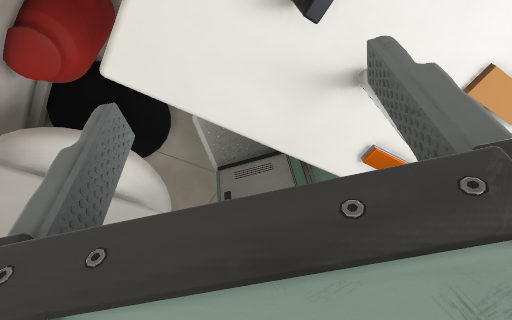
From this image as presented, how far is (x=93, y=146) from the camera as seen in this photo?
126mm

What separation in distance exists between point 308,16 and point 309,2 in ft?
0.042

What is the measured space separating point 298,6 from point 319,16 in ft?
0.098

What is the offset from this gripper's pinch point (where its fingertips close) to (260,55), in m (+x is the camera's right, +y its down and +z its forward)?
(0.012, -0.105, 0.282)

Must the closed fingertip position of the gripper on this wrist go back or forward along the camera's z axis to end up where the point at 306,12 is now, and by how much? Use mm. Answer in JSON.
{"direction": "forward", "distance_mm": 182}

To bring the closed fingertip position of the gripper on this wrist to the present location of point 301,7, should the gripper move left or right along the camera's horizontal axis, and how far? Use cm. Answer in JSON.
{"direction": "right", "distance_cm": 5.3}

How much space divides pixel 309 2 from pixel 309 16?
1.3 centimetres

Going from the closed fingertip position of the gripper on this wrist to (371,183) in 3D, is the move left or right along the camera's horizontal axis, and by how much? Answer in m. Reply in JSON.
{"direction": "right", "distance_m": 0.029}

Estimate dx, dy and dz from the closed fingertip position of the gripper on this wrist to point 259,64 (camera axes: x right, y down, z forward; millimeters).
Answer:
(11, -95, 290)

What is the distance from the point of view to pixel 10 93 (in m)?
0.897

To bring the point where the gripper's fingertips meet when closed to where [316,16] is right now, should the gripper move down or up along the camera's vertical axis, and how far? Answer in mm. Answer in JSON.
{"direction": "up", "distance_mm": 114}

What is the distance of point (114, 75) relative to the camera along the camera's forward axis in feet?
1.398

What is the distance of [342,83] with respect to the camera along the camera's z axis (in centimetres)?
47.2

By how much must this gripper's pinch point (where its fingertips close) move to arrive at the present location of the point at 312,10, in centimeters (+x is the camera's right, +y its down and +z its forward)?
(6.3, -11.8, 18.2)

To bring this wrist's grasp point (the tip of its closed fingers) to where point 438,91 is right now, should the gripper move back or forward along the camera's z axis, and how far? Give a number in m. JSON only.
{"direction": "back", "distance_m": 0.050}

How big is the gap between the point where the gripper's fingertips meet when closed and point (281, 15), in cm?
29.4

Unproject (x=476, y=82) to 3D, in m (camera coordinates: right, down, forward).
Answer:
(0.322, -0.113, 0.487)

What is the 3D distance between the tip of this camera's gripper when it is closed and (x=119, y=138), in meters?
0.057

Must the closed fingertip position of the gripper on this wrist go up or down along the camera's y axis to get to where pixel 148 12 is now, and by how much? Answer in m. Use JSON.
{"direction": "up", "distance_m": 0.139}

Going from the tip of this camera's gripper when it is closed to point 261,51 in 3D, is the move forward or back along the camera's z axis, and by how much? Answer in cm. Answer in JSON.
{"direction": "forward", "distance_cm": 27.9}
